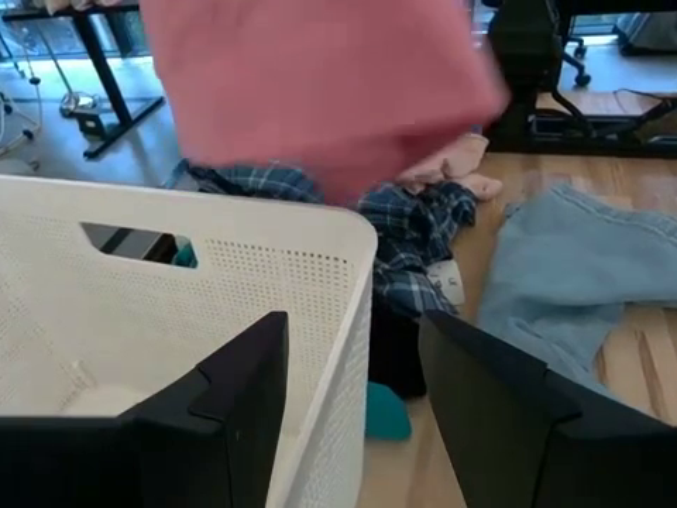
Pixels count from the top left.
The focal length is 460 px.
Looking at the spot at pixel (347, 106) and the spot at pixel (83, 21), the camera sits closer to the spot at pixel (347, 106).
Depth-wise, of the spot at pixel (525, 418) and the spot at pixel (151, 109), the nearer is the spot at pixel (525, 418).
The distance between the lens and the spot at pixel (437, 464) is 0.335 m.
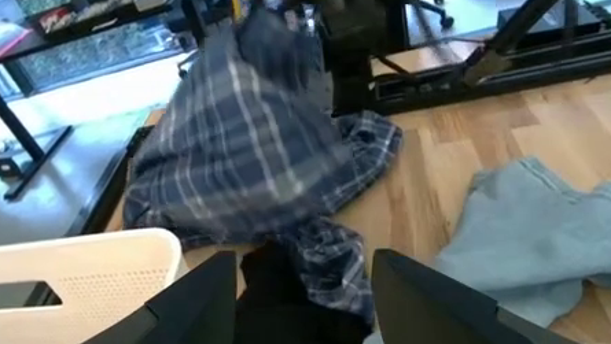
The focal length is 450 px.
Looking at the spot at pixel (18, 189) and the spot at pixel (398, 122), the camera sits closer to the spot at pixel (398, 122).
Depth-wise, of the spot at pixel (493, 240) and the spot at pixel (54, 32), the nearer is the spot at pixel (493, 240).
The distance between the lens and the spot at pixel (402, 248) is 0.464 m.
